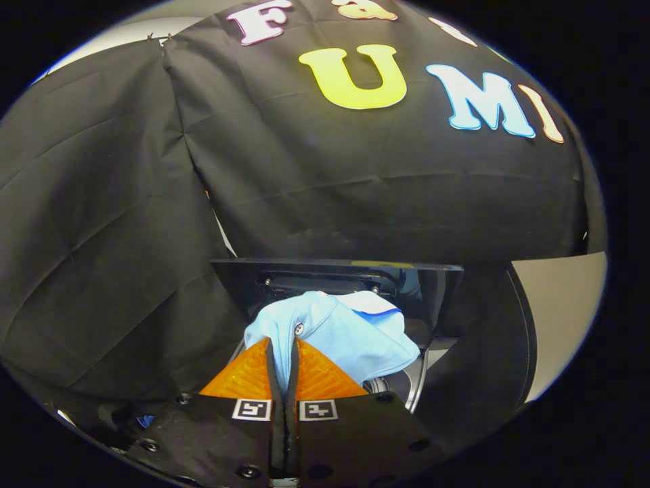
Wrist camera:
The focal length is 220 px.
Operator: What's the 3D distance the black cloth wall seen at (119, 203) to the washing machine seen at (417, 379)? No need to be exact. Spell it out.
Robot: Eighty-four centimetres.
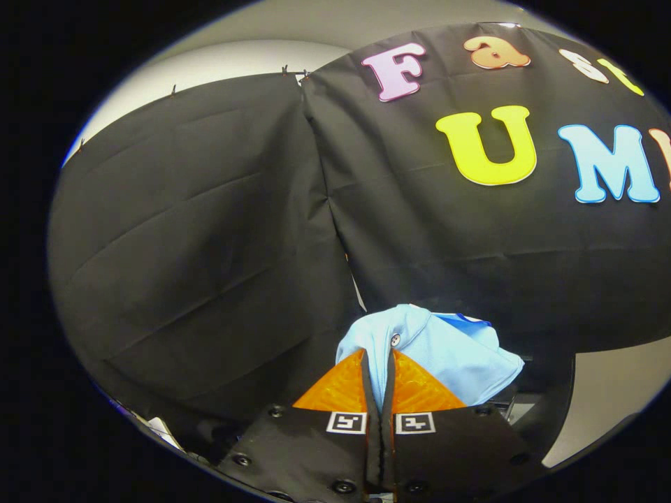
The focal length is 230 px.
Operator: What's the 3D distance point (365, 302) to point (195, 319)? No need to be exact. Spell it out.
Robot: Sixty-seven centimetres.
